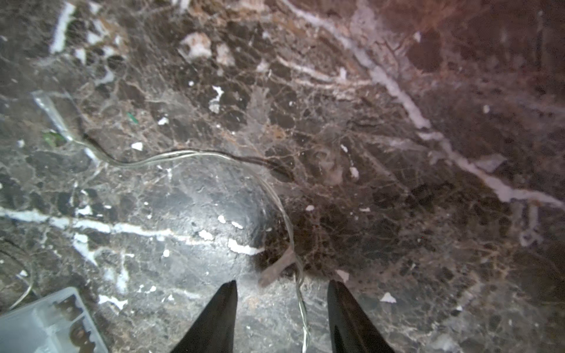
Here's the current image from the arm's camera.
How far is pixel (315, 133) from where the picture was taken? No need to be exact. Answer in a sentence. It's roughly 10 cm from the lens.
Please tell me the depth of pixel (455, 64) as seen from the camera. No need to be exact. Answer in a sentence. Its depth is about 9 cm.
Tell me the distance between pixel (126, 265) and pixel (276, 198). No need to be exact. Tell me briefly. Best guess: 10 cm.
So how far away from us is pixel (427, 273) in this picture? No need to be exact. Answer in a sentence. I'd say 11 cm.
how far away is pixel (76, 64) from the camera in this shot
No need to be exact. Tell me briefly. Somewhere near 11 cm.
Find the distance between pixel (427, 273) and pixel (455, 64). No need to be exact. Answer in a sentence. I get 10 cm.
